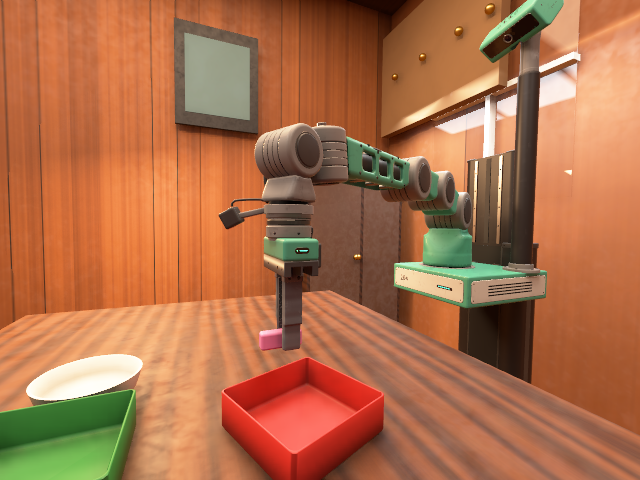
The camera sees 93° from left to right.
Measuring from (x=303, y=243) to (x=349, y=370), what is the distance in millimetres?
323

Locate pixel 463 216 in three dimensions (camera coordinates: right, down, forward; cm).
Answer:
(41.7, -6.8, 87.7)

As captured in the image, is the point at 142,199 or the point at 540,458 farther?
the point at 142,199

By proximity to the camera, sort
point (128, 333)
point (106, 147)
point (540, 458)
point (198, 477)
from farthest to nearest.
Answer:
point (106, 147), point (128, 333), point (540, 458), point (198, 477)

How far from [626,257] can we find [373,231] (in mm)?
1278

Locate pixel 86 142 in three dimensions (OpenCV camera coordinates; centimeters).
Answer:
(-137.9, -57.6, 178.5)

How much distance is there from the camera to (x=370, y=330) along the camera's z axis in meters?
0.799

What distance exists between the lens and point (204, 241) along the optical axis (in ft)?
6.789

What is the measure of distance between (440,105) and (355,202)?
814 millimetres

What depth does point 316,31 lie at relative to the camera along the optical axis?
231.8 centimetres

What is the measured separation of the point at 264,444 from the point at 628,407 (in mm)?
1620

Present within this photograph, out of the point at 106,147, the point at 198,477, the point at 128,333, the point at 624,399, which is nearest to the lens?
the point at 198,477

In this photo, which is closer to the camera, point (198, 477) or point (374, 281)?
point (198, 477)

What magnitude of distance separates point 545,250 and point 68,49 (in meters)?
2.803

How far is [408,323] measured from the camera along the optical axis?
2.415 meters

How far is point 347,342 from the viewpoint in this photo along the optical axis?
2.344ft

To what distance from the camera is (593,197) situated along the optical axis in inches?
51.32

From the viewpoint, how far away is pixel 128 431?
35.8cm

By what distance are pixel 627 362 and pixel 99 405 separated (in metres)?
1.741

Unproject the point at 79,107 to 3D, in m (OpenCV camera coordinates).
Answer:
(-1.404, -0.774, 1.764)

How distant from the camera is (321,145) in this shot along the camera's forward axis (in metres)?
0.423

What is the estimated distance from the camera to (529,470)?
13.50 inches

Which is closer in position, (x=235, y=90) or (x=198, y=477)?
(x=198, y=477)
